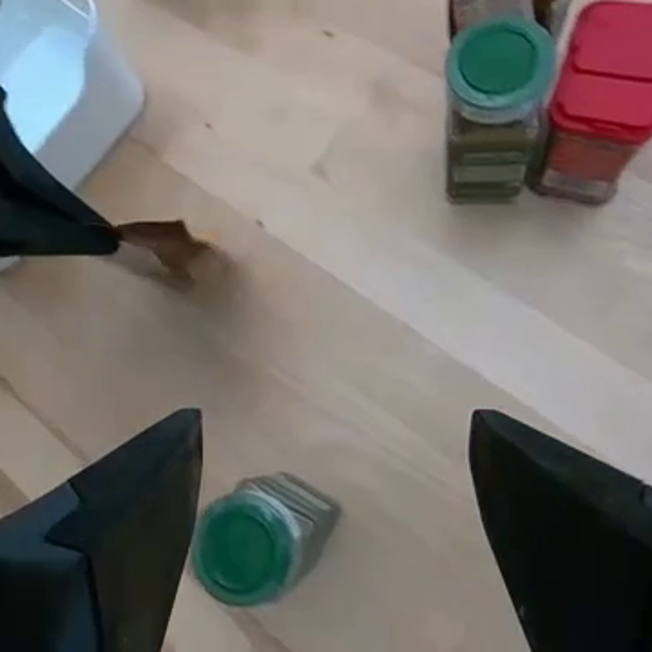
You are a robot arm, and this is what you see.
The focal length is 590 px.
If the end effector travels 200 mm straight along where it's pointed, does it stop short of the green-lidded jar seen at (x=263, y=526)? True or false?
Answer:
False
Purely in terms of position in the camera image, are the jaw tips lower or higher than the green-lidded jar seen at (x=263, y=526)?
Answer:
Higher
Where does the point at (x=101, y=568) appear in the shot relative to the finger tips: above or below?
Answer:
Below
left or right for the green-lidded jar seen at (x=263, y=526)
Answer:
Left
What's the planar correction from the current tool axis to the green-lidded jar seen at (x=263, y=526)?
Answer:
Left by 17 mm, then down by 102 mm
